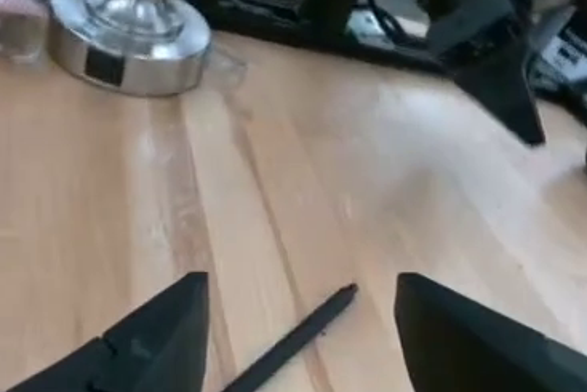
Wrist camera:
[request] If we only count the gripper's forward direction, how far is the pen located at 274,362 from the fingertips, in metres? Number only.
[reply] 0.113
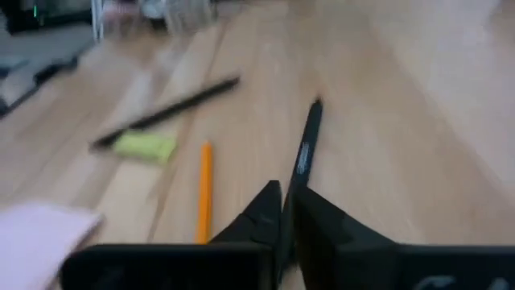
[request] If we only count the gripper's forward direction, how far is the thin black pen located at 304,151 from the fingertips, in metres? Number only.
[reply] 0.065
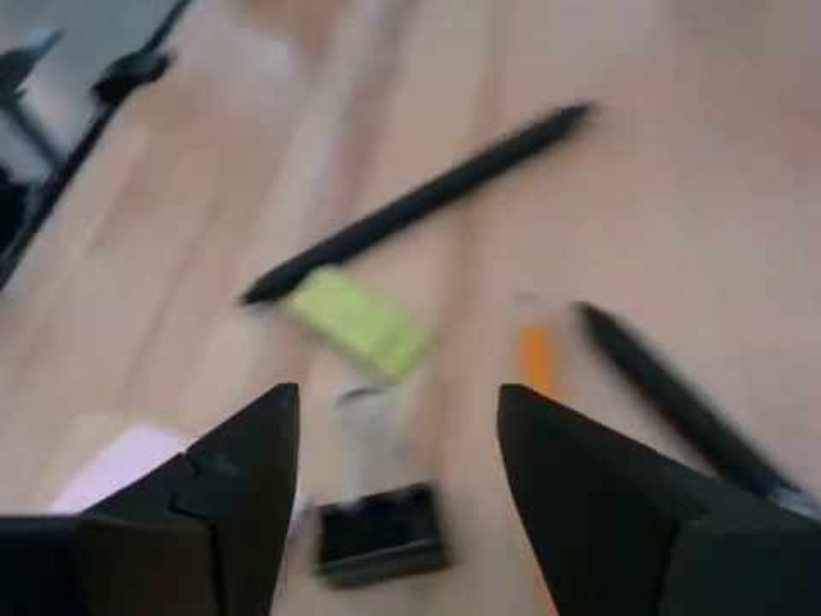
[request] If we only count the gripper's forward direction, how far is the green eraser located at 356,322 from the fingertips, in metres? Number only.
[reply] 0.073
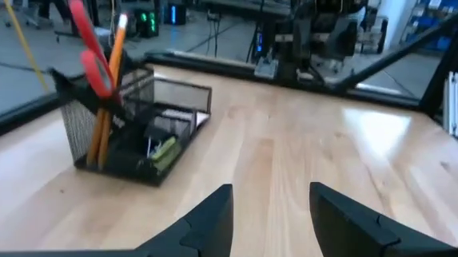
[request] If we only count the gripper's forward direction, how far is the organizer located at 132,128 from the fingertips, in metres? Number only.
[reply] 0.207
